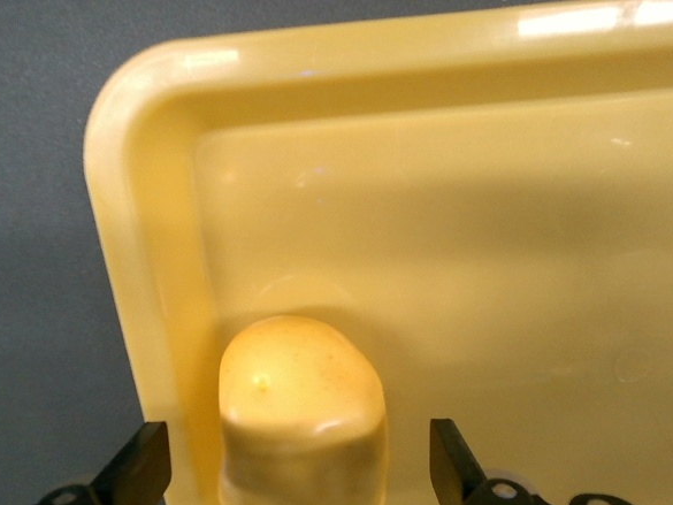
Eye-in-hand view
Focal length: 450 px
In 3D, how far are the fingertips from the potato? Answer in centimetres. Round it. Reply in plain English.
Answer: About 2 cm from the potato.
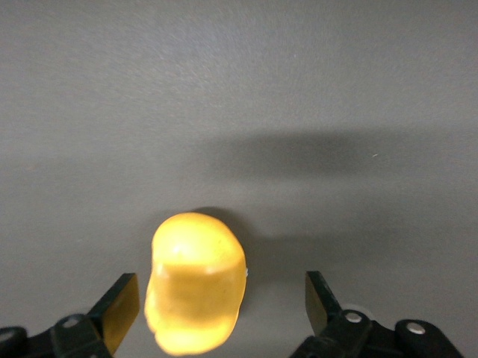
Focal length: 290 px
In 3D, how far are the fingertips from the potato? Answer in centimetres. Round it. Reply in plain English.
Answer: About 2 cm from the potato.
